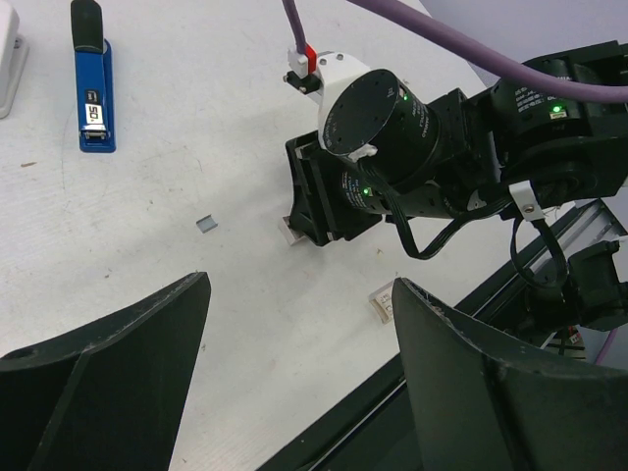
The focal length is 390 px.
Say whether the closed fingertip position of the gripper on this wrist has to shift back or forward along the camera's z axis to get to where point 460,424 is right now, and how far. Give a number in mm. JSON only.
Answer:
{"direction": "back", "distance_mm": 71}

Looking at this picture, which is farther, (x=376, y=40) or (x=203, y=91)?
(x=376, y=40)

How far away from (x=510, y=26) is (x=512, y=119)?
23.64 inches

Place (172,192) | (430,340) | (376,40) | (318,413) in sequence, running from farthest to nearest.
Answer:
(376,40) > (172,192) > (318,413) > (430,340)

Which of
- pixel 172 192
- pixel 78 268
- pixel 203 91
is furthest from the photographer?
pixel 203 91

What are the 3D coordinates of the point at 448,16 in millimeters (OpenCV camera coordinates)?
(265, -432, 738)

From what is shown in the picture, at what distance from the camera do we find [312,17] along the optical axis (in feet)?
1.951

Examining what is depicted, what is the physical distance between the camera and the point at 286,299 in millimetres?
400

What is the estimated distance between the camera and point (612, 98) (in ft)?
0.579

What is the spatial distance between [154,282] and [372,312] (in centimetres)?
23.0

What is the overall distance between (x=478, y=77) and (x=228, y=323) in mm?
669

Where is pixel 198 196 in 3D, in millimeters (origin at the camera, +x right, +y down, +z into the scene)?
(-120, -46, 408)

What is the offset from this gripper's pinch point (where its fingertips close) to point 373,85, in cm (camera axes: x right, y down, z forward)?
(3.9, -10.3, 6.5)

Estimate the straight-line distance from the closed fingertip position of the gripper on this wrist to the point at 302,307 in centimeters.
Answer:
25.9

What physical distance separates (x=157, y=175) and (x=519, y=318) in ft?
1.550

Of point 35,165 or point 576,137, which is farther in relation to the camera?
point 35,165

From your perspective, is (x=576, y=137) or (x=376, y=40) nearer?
(x=576, y=137)

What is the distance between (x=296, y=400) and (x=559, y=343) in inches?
15.54

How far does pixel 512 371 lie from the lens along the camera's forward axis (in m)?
0.060

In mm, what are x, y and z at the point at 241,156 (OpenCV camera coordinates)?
(-81, -97, 448)

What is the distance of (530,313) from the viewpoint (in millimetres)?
502

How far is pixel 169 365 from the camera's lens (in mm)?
112

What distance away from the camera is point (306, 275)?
42.0 cm

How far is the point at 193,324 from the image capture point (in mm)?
134

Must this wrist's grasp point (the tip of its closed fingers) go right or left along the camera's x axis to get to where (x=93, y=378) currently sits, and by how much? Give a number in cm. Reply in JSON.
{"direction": "left", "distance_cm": 3.7}

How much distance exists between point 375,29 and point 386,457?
0.628 meters

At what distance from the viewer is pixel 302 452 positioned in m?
0.353
